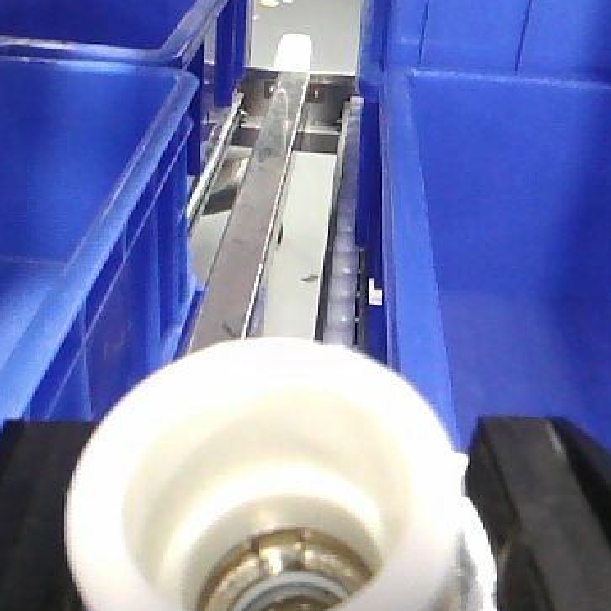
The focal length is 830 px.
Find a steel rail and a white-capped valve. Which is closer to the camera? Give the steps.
Steel rail: at (256, 211), depth ≈ 70.0 cm
White-capped valve: at (273, 509), depth ≈ 10.8 cm
Comparison: 10.8 < 70.0
Closer: white-capped valve
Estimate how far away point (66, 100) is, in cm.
57.8
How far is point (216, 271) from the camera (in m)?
0.612
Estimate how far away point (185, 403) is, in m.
0.104
